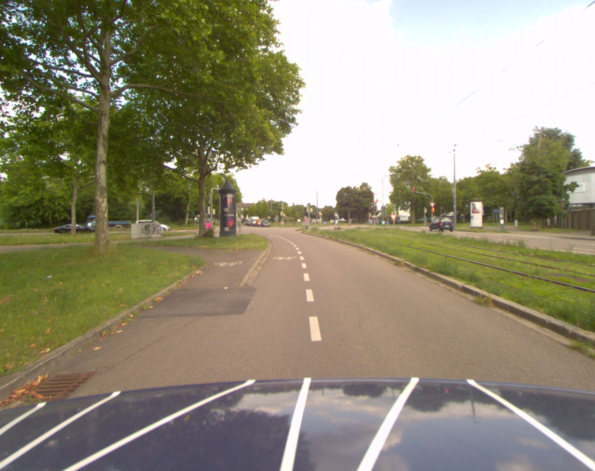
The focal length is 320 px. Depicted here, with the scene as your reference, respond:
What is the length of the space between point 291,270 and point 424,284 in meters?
4.17

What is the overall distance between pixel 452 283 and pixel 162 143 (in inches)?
679

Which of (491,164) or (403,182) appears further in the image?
(403,182)

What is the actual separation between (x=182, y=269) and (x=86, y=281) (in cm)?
248

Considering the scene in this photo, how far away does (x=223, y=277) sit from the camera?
9033mm

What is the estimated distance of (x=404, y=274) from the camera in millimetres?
8886

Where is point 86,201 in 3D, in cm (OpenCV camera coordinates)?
(-3770, -620, 5813)

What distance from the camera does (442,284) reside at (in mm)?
7104

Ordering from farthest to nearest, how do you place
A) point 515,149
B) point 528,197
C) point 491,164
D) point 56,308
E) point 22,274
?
point 491,164
point 515,149
point 528,197
point 22,274
point 56,308

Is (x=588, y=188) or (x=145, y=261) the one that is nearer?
(x=145, y=261)

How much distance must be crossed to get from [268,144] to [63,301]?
10.7m

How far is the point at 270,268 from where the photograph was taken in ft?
35.2

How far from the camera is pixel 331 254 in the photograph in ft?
46.0

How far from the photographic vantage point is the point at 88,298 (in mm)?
6186

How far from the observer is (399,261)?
10785 mm

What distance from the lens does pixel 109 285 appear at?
7299 mm

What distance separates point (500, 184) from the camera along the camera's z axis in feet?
194

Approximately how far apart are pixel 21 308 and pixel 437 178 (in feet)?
271

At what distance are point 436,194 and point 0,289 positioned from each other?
83.1m

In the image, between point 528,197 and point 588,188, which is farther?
point 588,188

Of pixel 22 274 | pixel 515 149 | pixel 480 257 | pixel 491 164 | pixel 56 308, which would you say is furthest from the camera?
pixel 491 164

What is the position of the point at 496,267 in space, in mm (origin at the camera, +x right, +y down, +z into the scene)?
(6411, 1023, 10031)

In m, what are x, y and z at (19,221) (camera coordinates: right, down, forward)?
(-42.80, -2.16, 50.56)
